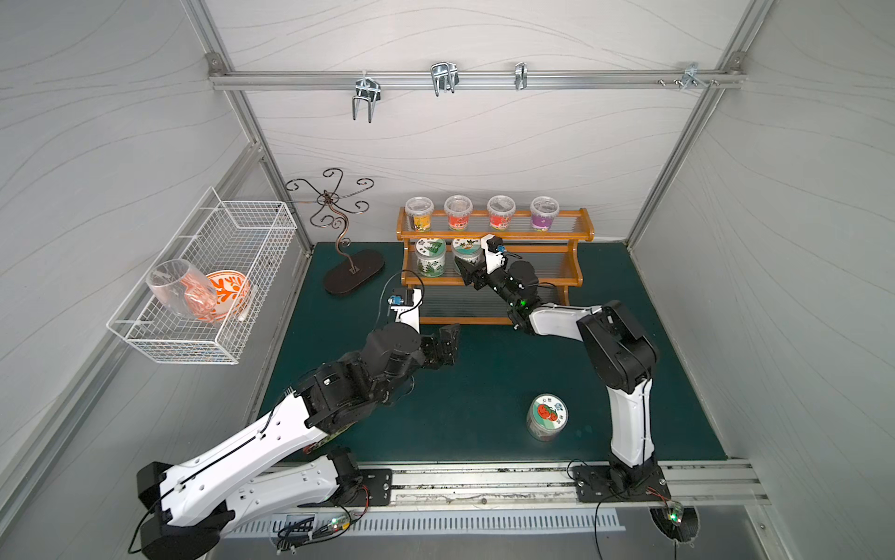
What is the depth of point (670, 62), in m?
0.840
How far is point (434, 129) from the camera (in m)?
0.938
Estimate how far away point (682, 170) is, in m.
1.017
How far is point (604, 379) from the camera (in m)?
0.578
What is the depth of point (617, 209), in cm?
116.0
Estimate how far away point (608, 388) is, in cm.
57.9
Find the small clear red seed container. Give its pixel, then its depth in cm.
(458, 208), 83.7 cm
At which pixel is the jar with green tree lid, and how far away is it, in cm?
(430, 251), 89.5 cm
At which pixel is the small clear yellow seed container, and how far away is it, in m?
(419, 209), 0.828 m
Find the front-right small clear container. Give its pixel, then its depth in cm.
(544, 208), 84.2 cm
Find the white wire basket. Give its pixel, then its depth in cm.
(213, 281), 67.4 cm
